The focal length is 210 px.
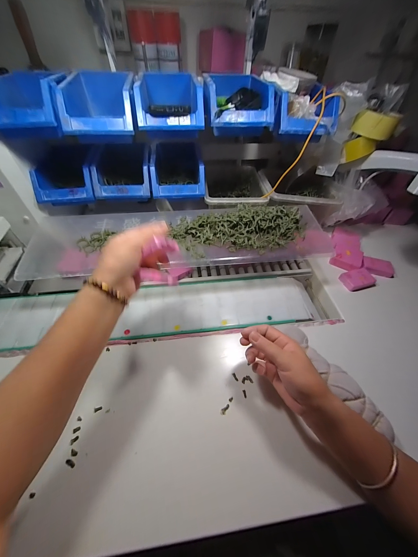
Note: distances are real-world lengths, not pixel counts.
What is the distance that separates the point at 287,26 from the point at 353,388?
0.954 meters

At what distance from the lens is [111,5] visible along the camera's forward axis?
507 mm

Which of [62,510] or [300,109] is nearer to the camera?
[62,510]

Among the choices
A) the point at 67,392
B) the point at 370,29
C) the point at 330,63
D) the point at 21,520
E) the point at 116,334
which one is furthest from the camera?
the point at 330,63

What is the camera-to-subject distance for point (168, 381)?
361 mm

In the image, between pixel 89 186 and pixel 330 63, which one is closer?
pixel 89 186

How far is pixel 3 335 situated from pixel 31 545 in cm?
31.4

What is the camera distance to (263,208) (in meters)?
0.442

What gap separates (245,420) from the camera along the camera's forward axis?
12.93 inches

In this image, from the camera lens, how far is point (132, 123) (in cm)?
38.1

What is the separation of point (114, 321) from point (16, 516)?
256 millimetres

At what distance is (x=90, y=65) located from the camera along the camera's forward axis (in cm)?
62.9

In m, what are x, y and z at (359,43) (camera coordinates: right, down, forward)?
(0.462, -0.722, 0.646)

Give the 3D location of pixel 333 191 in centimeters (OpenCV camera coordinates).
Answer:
(33.3, -23.3, 56.1)

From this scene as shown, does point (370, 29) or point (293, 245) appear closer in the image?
point (293, 245)

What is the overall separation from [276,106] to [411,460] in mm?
601

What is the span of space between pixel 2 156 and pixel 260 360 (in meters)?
0.594

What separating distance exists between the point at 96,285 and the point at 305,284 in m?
0.472

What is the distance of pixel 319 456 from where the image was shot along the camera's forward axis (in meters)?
0.301

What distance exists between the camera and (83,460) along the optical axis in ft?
0.959

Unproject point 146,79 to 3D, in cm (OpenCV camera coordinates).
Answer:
(-13.3, -42.6, 44.9)

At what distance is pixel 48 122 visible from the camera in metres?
0.356

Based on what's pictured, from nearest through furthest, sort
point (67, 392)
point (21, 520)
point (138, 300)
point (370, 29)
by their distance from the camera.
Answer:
point (67, 392) → point (21, 520) → point (138, 300) → point (370, 29)
